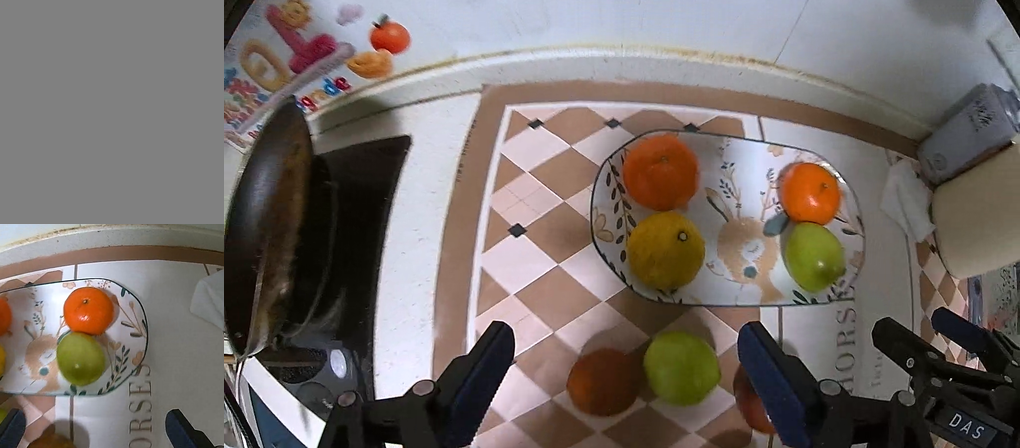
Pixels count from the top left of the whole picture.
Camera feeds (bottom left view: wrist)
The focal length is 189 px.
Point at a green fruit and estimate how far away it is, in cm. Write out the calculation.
Location: (80, 358)
Opposite edges: (68, 332), (93, 382)
Span in pixels = √((93 − 68)² + (382 − 332)²) = 56 px
Physical span ≈ 6.2 cm
Depth = focal length × physical span / span in pixels = 189 × 6.2 / 56 = 20.9 cm
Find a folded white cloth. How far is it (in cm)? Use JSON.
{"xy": [222, 302], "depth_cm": 22.8}
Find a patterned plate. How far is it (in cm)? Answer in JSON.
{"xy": [126, 322], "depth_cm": 24.2}
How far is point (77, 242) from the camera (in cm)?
28.1
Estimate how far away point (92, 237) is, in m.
0.27
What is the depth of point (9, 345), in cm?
26.7
